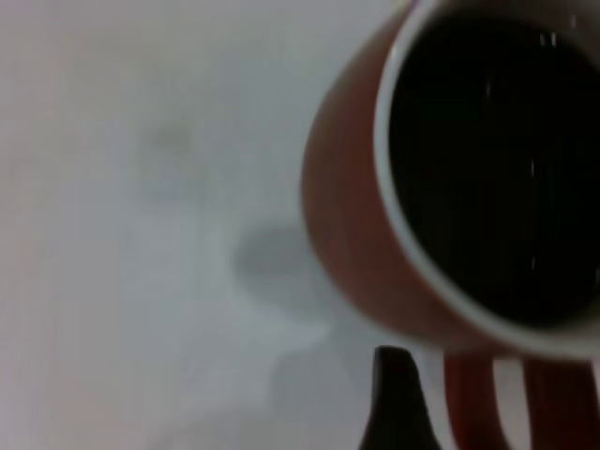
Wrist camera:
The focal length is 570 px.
[request] How far is point (69, 209) away from point (330, 373)? Report lengths in metres. Digits only.
[reply] 0.104
[request] Can you tell how far point (143, 354) is from the camera? Report lengths in metres. Digits only.
[reply] 0.192
[request] Report the depth value at point (187, 58). Report lengths in metres. Digits only.
[reply] 0.197
